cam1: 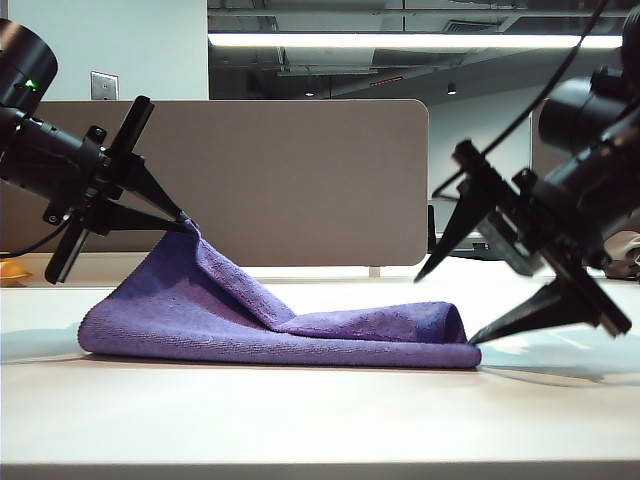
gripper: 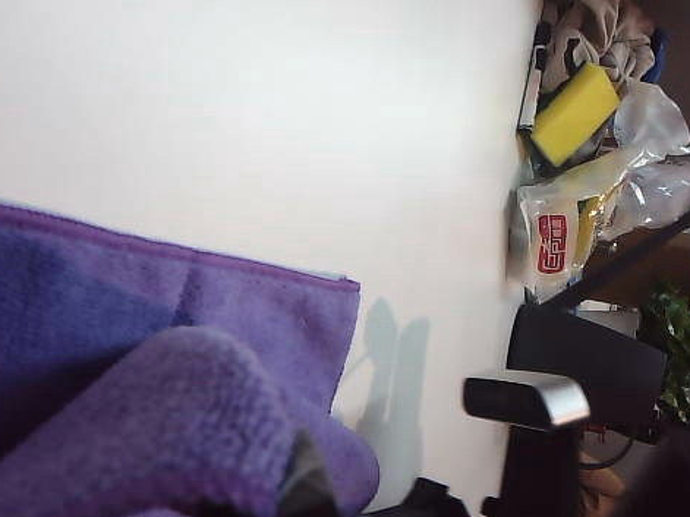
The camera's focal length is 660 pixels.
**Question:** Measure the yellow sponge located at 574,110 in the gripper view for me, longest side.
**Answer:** Approximately 111 millimeters.

